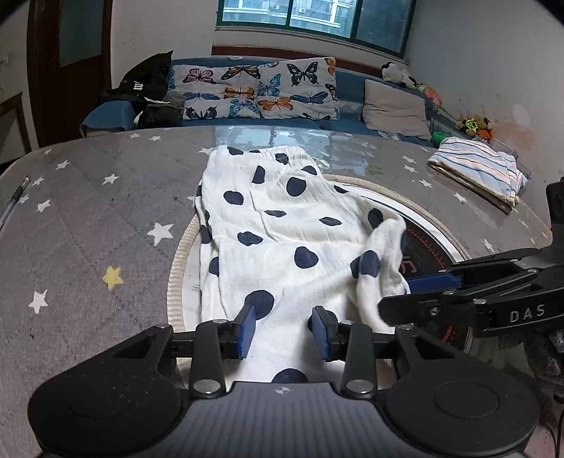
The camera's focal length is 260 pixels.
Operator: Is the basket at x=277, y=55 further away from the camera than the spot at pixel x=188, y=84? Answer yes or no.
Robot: I can't see the basket here.
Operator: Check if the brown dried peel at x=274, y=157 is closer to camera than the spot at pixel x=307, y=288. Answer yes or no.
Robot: This image doesn't seem to have a brown dried peel in it.
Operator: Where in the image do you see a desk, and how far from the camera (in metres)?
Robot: x=88, y=197, 0.238 m
